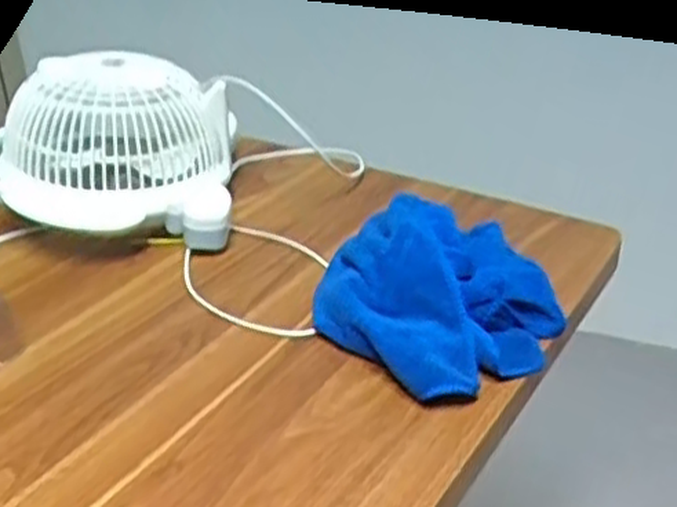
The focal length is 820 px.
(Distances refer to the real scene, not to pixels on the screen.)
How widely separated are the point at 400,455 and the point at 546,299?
0.708 ft

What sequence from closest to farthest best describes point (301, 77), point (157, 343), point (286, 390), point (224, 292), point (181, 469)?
point (181, 469) → point (286, 390) → point (157, 343) → point (224, 292) → point (301, 77)

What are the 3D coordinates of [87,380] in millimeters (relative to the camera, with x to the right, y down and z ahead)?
(-191, 97, 620)

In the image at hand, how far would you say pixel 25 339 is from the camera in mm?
663

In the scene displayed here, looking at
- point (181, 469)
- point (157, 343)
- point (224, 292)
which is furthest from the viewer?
point (224, 292)

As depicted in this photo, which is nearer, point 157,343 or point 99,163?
point 157,343

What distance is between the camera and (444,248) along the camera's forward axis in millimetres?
652

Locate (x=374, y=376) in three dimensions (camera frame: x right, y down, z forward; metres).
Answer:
(0.027, 0.091, 0.608)

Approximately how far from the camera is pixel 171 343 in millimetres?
657

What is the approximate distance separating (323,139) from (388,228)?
48.0 cm

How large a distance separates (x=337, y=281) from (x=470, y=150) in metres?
0.266

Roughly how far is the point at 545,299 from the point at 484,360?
0.106 metres

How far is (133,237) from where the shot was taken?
0.802 m

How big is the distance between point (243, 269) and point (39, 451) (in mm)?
279

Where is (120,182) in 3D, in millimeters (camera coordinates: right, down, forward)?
(-208, -68, 781)

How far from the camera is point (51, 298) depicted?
72.2cm

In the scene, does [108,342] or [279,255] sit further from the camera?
[279,255]

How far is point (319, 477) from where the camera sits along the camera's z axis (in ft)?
1.723

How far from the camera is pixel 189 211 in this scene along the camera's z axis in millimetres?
786

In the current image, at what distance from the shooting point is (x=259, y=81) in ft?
3.830

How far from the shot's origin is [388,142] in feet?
3.295

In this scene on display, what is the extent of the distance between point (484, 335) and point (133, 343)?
27.8 centimetres
